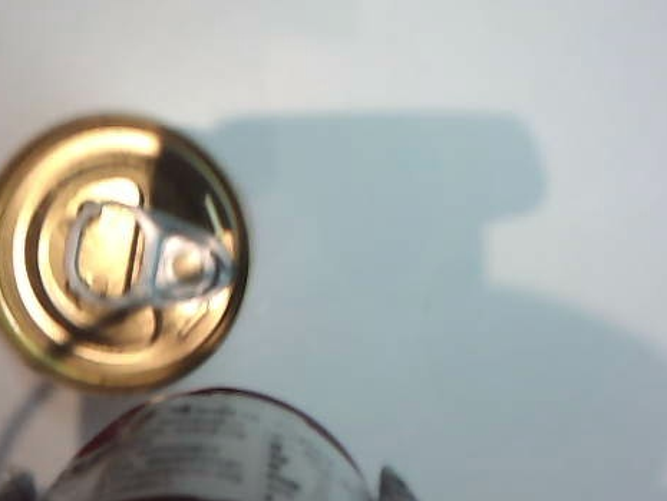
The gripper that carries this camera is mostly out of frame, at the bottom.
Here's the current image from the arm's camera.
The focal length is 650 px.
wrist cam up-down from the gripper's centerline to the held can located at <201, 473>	up: 18 mm
